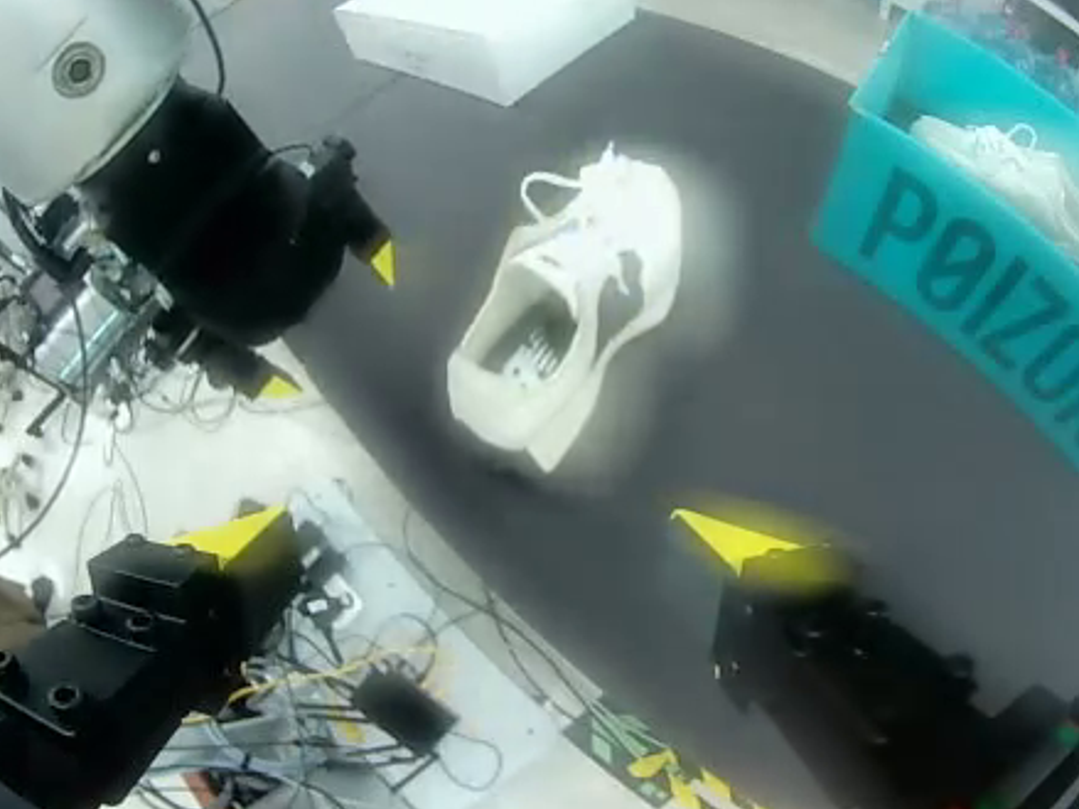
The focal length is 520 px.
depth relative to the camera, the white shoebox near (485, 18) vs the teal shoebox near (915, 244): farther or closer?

farther

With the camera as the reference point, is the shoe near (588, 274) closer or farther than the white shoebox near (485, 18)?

closer

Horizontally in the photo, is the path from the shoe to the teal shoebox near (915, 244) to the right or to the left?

right

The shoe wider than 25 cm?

no

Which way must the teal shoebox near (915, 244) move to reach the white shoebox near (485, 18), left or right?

left

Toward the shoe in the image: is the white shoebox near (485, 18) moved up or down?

down

